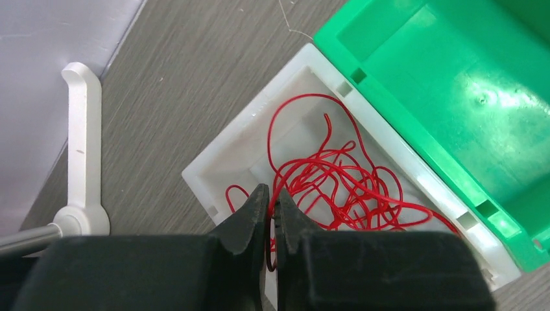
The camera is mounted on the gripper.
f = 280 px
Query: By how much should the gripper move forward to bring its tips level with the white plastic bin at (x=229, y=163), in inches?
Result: ~1.8in
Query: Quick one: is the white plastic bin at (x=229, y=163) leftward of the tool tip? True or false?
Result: true
